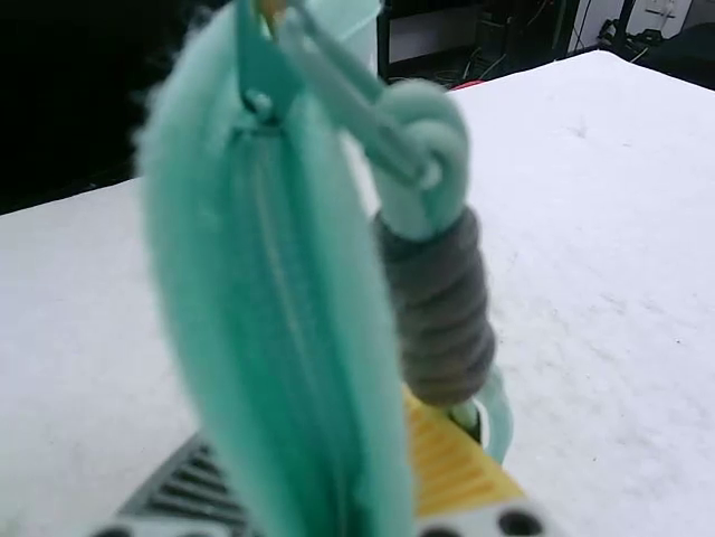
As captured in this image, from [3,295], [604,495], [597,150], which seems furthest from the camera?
[597,150]

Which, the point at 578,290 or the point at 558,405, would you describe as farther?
the point at 578,290

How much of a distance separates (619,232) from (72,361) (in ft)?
1.316

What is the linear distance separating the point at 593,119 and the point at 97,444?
21.31 inches

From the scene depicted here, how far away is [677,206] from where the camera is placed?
42.1 centimetres

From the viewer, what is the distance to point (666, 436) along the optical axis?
265 millimetres

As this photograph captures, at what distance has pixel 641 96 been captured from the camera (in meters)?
0.586

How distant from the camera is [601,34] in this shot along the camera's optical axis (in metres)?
2.180

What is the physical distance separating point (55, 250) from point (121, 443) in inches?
7.85

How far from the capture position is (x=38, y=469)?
26.1 centimetres

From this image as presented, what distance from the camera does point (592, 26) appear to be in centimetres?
217.8

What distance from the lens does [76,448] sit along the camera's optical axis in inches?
10.63

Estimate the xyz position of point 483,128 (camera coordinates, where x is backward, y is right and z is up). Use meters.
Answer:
(-0.534, 0.133, 0.148)

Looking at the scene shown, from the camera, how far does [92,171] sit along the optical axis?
2.194 ft

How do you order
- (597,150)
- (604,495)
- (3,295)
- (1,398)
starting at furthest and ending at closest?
(597,150) → (3,295) → (1,398) → (604,495)

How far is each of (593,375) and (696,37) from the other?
5.150 ft

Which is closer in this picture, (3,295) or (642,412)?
(642,412)

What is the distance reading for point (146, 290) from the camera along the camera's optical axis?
362 millimetres

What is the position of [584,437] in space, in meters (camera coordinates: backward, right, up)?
(-0.266, 0.119, -0.089)

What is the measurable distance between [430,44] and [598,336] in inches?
94.51

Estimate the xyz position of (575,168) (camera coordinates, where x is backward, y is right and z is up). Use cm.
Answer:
(-47.0, 20.3, 9.3)

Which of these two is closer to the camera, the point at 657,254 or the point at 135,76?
the point at 657,254

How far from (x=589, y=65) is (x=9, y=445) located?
72.2 cm
